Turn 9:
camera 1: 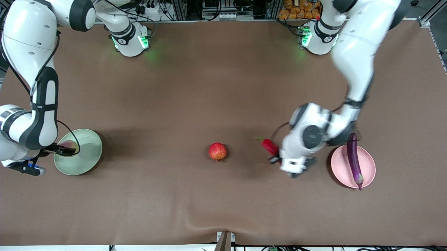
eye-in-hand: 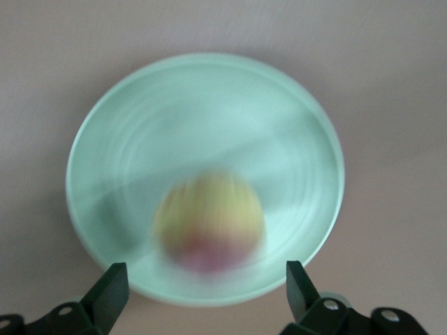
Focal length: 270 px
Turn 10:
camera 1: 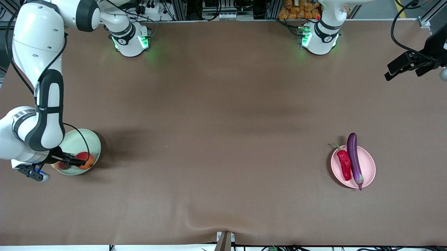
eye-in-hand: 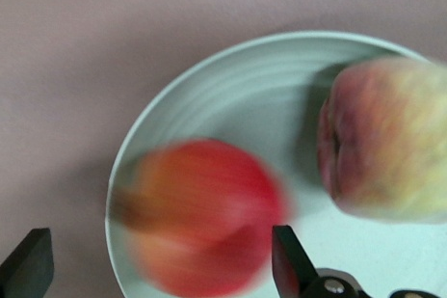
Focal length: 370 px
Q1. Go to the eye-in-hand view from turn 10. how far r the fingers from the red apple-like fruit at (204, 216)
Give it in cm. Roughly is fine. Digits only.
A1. 2

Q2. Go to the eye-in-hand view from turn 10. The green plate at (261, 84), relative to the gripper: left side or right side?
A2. right

